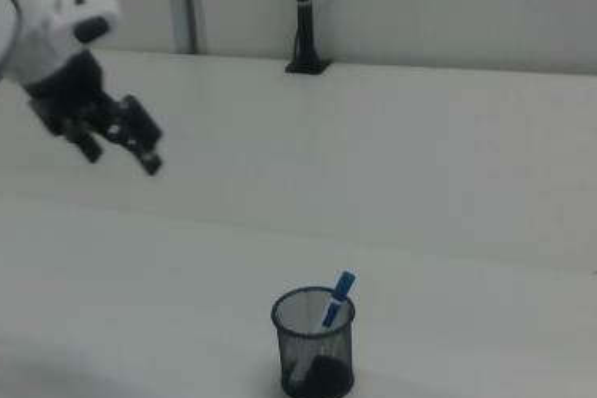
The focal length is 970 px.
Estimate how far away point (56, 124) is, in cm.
104.7
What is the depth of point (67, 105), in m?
0.931
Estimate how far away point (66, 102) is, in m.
0.928
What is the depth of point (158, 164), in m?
1.002
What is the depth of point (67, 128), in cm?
100.5
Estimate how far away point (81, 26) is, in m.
0.874
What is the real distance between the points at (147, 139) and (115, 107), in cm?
4.8
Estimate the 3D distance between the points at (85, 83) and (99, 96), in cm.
2.3
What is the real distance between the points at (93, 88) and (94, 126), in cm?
4.5
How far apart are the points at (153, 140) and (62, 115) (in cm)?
9.3
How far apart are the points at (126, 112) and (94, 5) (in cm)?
10.8
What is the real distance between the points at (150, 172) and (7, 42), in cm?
24.8
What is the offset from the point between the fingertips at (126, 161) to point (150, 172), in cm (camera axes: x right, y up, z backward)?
2.7, -1.6, 3.9
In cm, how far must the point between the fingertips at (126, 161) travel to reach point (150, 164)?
5.3
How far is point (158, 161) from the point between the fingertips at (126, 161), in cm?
5.5
